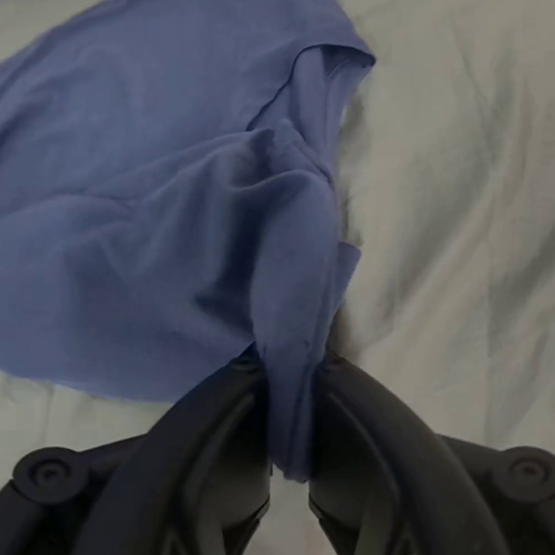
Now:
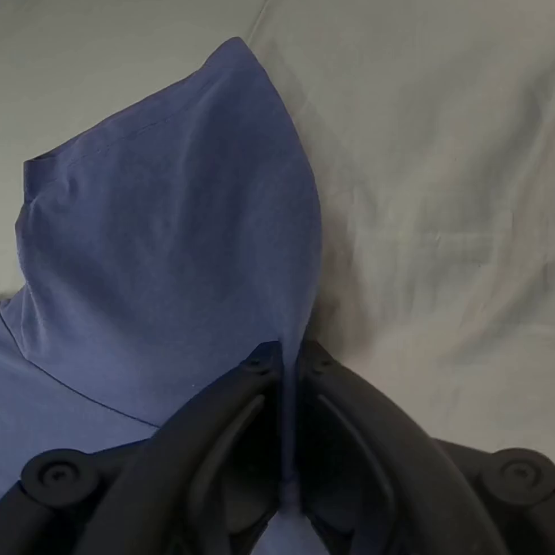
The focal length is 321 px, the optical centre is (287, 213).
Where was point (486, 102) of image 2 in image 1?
out of view
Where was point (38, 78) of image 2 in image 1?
out of view
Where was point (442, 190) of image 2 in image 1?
out of view
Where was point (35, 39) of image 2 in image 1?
out of view
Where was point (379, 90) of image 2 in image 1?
out of view
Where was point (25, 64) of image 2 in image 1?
out of view
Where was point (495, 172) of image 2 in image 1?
out of view
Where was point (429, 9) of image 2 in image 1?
out of view
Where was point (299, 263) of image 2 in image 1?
out of view
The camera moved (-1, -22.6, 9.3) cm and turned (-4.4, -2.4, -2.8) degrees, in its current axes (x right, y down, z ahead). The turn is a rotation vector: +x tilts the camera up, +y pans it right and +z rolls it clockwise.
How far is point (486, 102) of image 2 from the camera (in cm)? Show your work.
Same point in image 1: out of view, so can't triangulate
Estimated depth ~ 14.9 cm
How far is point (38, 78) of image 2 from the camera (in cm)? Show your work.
Same point in image 1: out of view, so can't triangulate
Estimated depth ~ 22.2 cm
